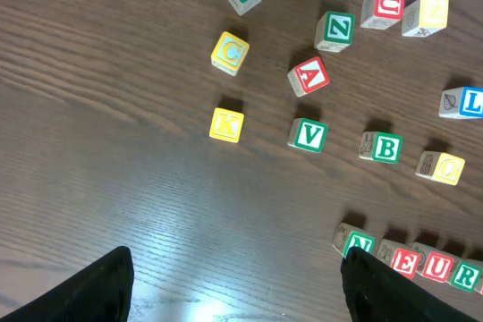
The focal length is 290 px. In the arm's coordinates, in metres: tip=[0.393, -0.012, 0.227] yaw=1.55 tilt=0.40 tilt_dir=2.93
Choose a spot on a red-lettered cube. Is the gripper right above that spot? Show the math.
Red-lettered cube: pixel (308, 76)
Where the gripper would land: (218, 177)
Error right in the picture ≈ 0.089 m
Error up in the picture ≈ 0.107 m
Picture right, in the arm's axes = (cos(yaw), sin(yaw)) = (cos(1.55), sin(1.55)) = (0.021, 1.000)
Picture up, in the arm's axes = (-sin(yaw), cos(yaw)) = (-1.000, 0.021)
Move = error right × picture right + error up × picture up = 0.089 × (0.021, 1.000) + 0.107 × (-1.000, 0.021) = (-0.105, 0.091) m
Target = tip + move = (0.393, -0.012) + (-0.105, 0.091) = (0.288, 0.079) m
Length of the move = √((-0.105)² + 0.091²) = 0.139 m
Lined up (within 0.02 m)? 0.139 ≥ 0.02, so no
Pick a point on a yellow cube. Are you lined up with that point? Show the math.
Yellow cube: pixel (232, 48)
Where the gripper would land: (218, 177)
Error right in the picture ≈ 0.012 m
Error up in the picture ≈ 0.132 m
Picture right, in the arm's axes = (cos(yaw), sin(yaw)) = (cos(1.55), sin(1.55)) = (0.021, 1.000)
Picture up, in the arm's axes = (-sin(yaw), cos(yaw)) = (-1.000, 0.021)
Move = error right × picture right + error up × picture up = 0.012 × (0.021, 1.000) + 0.132 × (-1.000, 0.021) = (-0.132, 0.015) m
Target = tip + move = (0.393, -0.012) + (-0.132, 0.015) = (0.261, 0.003) m
Length of the move = √((-0.132)² + 0.015²) = 0.133 m
Lined up (within 0.02 m)? 0.133 ≥ 0.02, so no
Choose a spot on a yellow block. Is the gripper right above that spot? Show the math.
Yellow block: pixel (228, 119)
Where the gripper would land: (218, 177)
Error right in the picture ≈ 0.010 m
Error up in the picture ≈ 0.063 m
Picture right, in the arm's axes = (cos(yaw), sin(yaw)) = (cos(1.55), sin(1.55)) = (0.021, 1.000)
Picture up, in the arm's axes = (-sin(yaw), cos(yaw)) = (-1.000, 0.021)
Move = error right × picture right + error up × picture up = 0.010 × (0.021, 1.000) + 0.063 × (-1.000, 0.021) = (-0.063, 0.011) m
Target = tip + move = (0.393, -0.012) + (-0.063, 0.011) = (0.330, -0.001) m
Length of the move = √((-0.063)² + 0.011²) = 0.064 m
Lined up (within 0.02 m)? 0.064 ≥ 0.02, so no
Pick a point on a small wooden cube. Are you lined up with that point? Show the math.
Small wooden cube: pixel (335, 25)
Where the gripper would land: (218, 177)
Error right in the picture ≈ 0.116 m
Error up in the picture ≈ 0.157 m
Picture right, in the arm's axes = (cos(yaw), sin(yaw)) = (cos(1.55), sin(1.55)) = (0.021, 1.000)
Picture up, in the arm's axes = (-sin(yaw), cos(yaw)) = (-1.000, 0.021)
Move = error right × picture right + error up × picture up = 0.116 × (0.021, 1.000) + 0.157 × (-1.000, 0.021) = (-0.155, 0.119) m
Target = tip + move = (0.393, -0.012) + (-0.155, 0.119) = (0.238, 0.107) m
Length of the move = √((-0.155)² + 0.119²) = 0.195 m
Lined up (within 0.02 m)? 0.195 ≥ 0.02, so no
